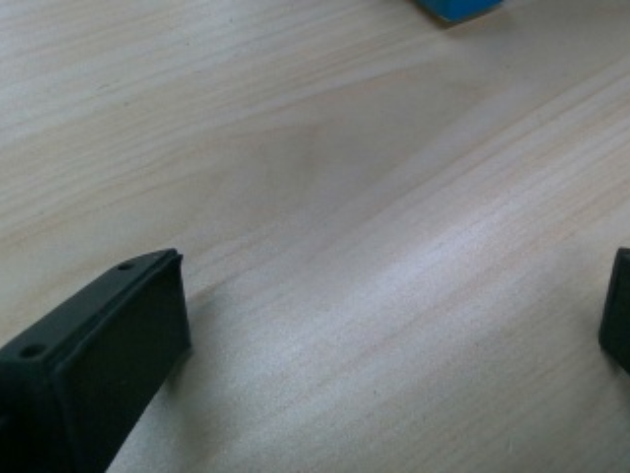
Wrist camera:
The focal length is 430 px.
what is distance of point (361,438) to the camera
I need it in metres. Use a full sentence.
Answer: The range from the camera to point (361,438) is 0.09 m.
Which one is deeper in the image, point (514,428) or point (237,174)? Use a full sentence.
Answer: As for point (237,174) and point (514,428), the farther away is point (237,174).
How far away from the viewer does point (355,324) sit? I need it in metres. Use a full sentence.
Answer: In camera coordinates, point (355,324) has a depth of 0.10 m.
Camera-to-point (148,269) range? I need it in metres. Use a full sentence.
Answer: The image puts point (148,269) at a depth of 0.08 m.
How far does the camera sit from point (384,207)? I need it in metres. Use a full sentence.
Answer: From the viewpoint of this photo, point (384,207) is 0.11 m away.
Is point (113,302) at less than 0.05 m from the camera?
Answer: no
